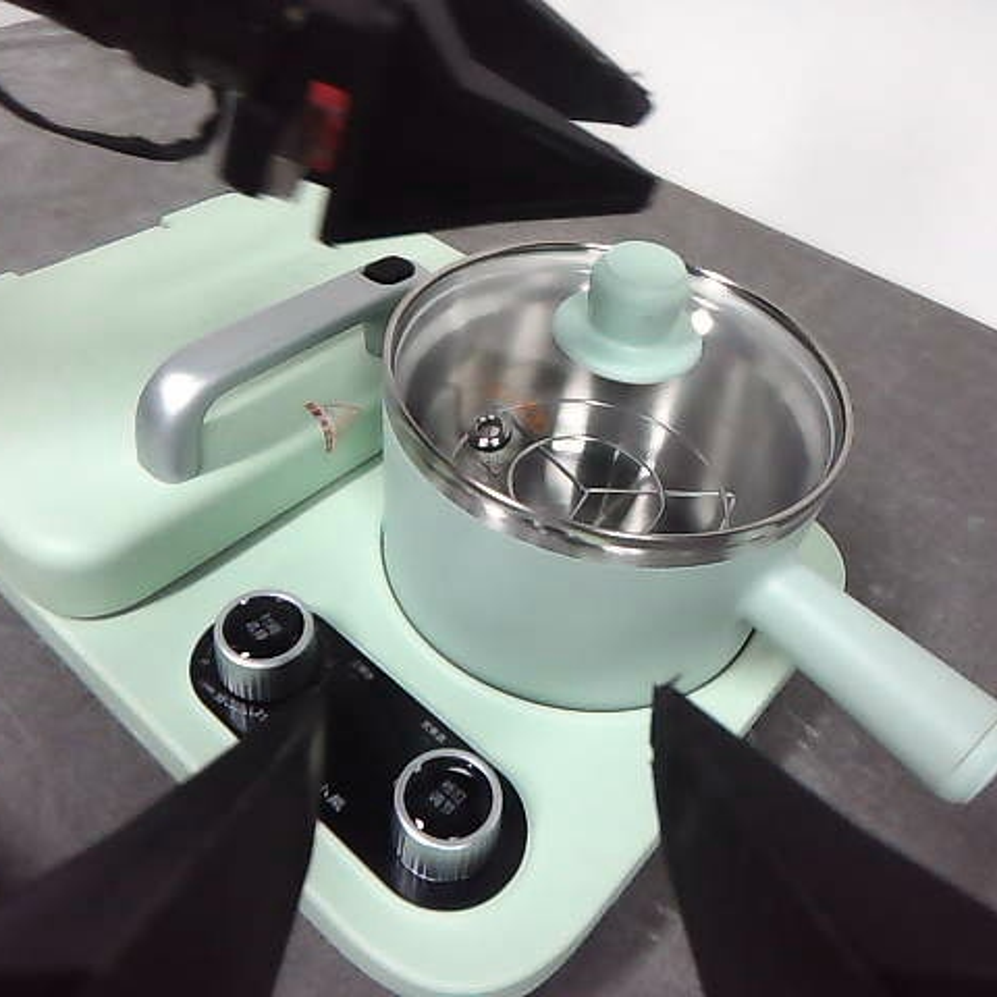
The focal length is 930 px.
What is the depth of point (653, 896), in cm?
33.5
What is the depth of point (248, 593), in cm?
31.9
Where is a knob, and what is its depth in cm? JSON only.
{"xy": [449, 790], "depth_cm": 27.8}
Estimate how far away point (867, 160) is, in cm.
62.7
